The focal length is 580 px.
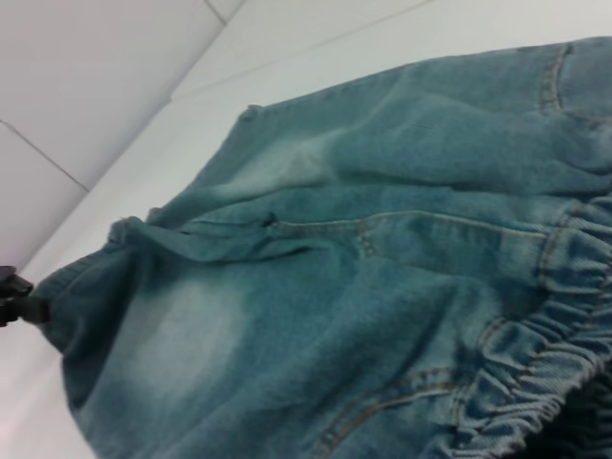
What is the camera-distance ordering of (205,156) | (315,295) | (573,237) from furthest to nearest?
(205,156) > (315,295) > (573,237)

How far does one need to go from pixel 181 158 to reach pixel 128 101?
0.293 m

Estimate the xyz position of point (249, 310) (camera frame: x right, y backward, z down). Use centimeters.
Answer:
(-4.0, -37.4, 5.1)

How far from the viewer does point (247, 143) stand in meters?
0.588

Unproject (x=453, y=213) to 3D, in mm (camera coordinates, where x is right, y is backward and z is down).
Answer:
(68, -277, -8)

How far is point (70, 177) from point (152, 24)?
288 mm

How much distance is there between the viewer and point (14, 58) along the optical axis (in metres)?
0.841

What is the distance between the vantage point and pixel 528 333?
0.216 m

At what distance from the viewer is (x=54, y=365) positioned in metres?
0.534

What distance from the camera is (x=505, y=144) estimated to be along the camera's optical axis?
0.279 meters

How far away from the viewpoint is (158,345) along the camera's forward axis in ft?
1.400

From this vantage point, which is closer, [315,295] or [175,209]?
[315,295]

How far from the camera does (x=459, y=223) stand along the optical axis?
10.64 inches

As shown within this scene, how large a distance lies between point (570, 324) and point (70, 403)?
384mm

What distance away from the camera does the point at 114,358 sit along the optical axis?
0.457 m

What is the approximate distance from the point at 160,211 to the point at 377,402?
387 mm

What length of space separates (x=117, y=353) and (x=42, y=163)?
1.707 feet

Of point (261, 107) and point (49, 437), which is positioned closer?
point (49, 437)

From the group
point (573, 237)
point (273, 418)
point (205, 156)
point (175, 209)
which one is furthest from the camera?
point (205, 156)

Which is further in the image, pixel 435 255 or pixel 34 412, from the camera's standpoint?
pixel 34 412

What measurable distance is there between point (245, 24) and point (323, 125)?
55.1 cm

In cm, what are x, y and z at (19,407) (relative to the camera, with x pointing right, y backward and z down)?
(-26.1, -52.3, 15.8)

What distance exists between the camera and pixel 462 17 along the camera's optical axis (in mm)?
475
